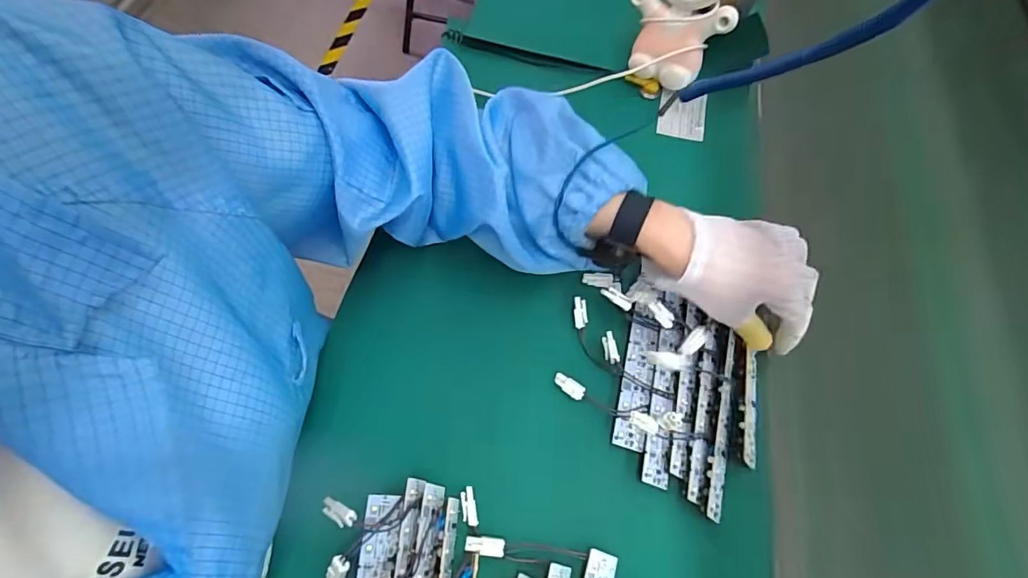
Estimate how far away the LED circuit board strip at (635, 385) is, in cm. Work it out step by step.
Opposite edges: (643, 317), (627, 449)
Actual span ≈ 10.6 cm
Span in the image = √((643 - 627)² + (449 - 317)²) = 133 px
Focal length ≈ 490 px
Distance = focal length × actual span / span in the image = 490 × 10.6 / 133 = 39.1 cm
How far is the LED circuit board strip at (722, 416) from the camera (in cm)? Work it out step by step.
Opposite edges: (729, 333), (712, 521)
Actual span ≈ 14.4 cm
Span in the image = √((729 - 712)² + (521 - 333)²) = 189 px
Distance = focal length × actual span / span in the image = 490 × 14.4 / 189 = 37.3 cm
